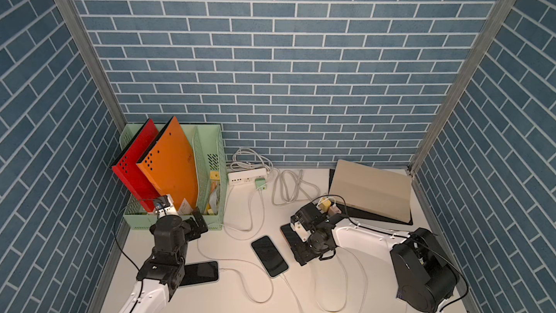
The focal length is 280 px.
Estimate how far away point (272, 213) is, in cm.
110.8
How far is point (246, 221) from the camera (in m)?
1.065
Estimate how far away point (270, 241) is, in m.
0.993
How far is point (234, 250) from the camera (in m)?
0.989
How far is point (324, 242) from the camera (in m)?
0.715
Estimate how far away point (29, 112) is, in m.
0.666
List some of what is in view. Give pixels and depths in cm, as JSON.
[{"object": "phone with green case", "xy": [267, 255], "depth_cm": 96.7}, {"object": "green file organizer", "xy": [129, 133], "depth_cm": 100.2}, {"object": "white cable of left phone", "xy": [246, 261], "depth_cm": 96.2}]
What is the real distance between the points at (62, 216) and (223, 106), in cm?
61.2
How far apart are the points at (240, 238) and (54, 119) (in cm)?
63.8
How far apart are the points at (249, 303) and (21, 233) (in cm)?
59.8
